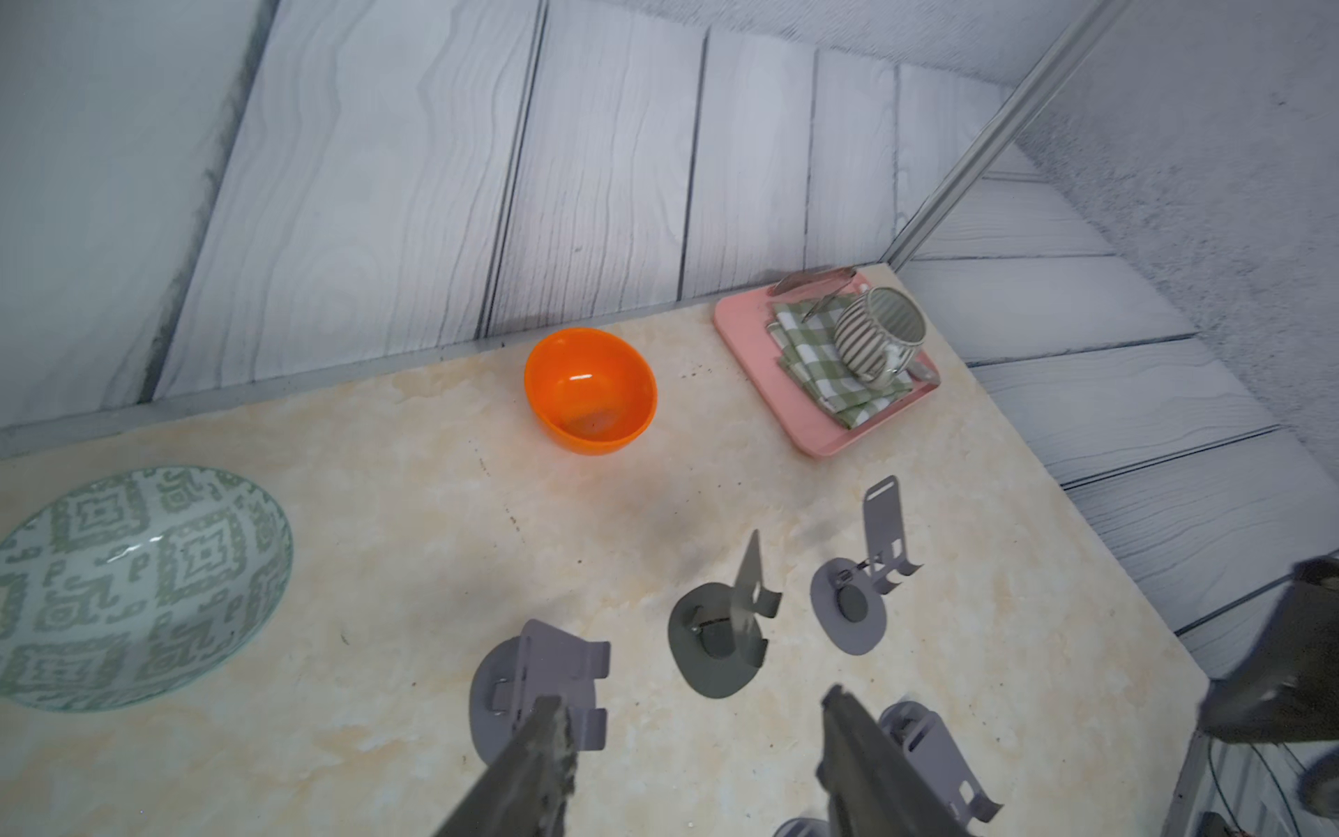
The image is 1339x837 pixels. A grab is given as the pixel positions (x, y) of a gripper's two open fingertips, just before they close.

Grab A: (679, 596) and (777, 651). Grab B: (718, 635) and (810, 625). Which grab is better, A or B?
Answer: A

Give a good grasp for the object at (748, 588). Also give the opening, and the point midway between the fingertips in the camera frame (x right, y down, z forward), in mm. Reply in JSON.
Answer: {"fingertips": [[715, 557], [801, 623]], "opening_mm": 74, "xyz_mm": [50, 95, 326]}

